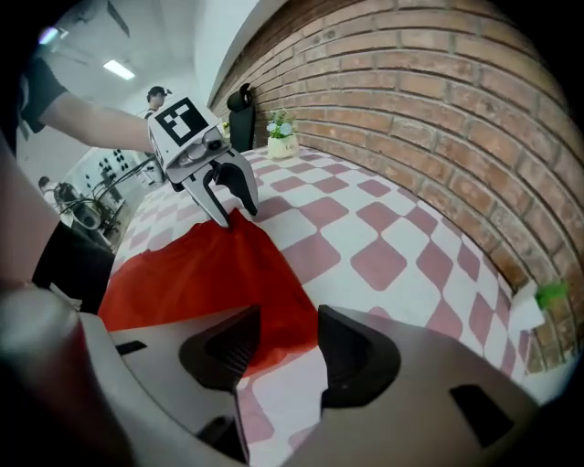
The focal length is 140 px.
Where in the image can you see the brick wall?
[439,101]

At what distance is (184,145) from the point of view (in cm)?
12.8

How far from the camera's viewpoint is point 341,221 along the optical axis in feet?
0.799

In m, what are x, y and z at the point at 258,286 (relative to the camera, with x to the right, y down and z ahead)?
(-0.039, 0.062, 0.152)

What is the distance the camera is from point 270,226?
9.80 inches

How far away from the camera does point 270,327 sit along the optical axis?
0.124m

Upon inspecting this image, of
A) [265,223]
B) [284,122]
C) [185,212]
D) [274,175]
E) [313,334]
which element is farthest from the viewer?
[284,122]

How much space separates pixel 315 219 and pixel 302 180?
0.531ft

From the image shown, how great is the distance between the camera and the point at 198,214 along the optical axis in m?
0.301

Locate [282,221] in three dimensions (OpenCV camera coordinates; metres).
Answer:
(-0.017, -0.022, 0.255)

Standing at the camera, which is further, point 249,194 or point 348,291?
point 249,194

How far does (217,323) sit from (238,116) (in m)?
1.257

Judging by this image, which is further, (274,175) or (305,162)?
(305,162)

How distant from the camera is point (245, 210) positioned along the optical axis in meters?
0.288

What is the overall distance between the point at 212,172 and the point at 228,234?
101 mm

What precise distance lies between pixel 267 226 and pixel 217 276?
0.405 feet

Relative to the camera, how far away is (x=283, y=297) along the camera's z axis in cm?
14.7

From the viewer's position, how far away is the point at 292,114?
550 millimetres
